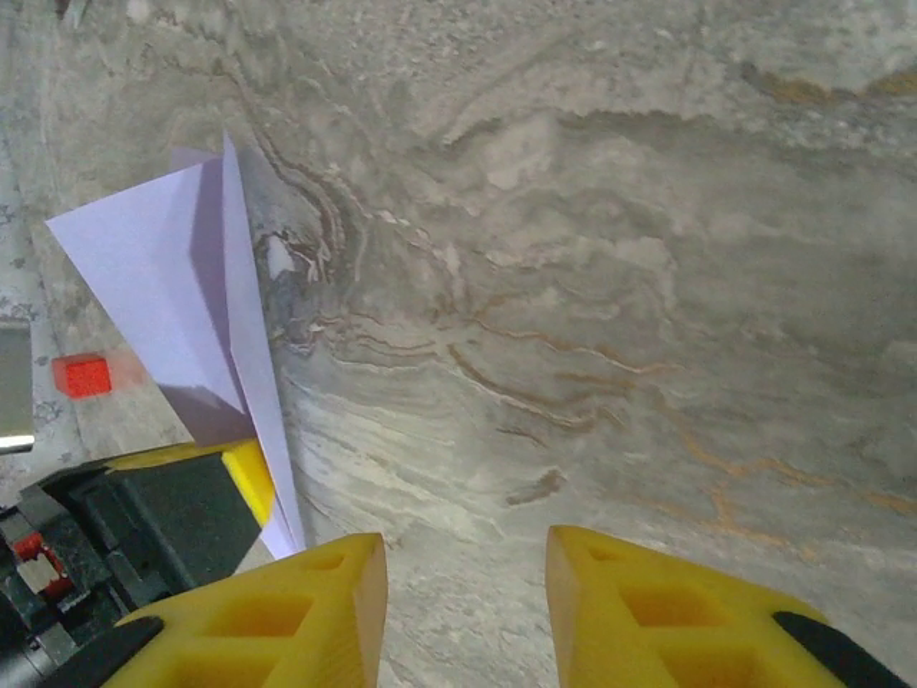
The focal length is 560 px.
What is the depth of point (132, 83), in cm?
32.1
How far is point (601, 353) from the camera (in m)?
0.138
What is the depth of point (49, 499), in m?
0.179
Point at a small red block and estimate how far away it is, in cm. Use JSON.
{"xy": [82, 374], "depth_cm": 46.8}
